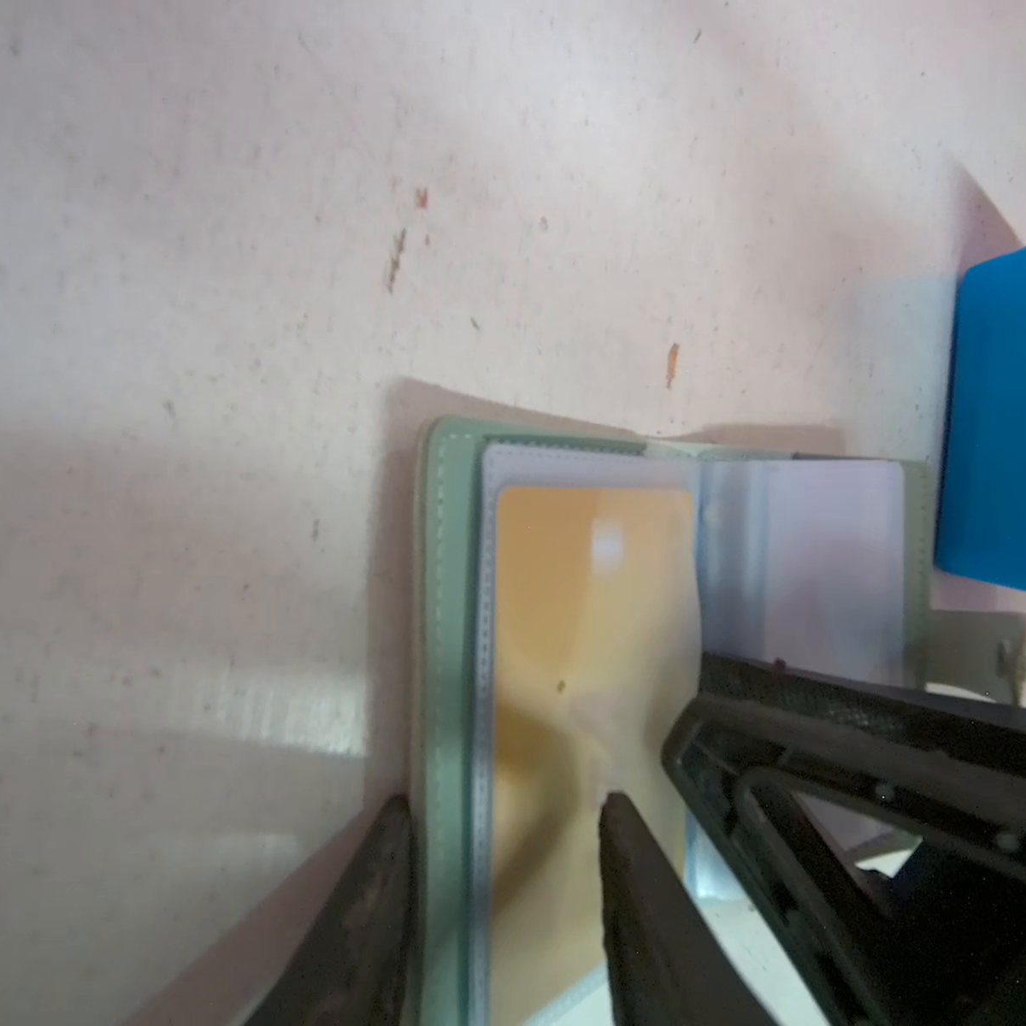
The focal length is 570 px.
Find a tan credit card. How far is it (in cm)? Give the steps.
Location: (598, 639)
Edge pixels: (592, 968), (599, 488)
Size in the image = sqrt((599 - 592)**2 + (968 - 488)**2) = 480 px
Actual size ~ 8.5 cm
Distance from the camera = focal length * actual size / size in the image = 570 * 8.5 / 480 = 10.1 cm
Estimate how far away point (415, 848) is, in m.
0.09
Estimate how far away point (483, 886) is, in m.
0.09
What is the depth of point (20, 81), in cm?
6.5
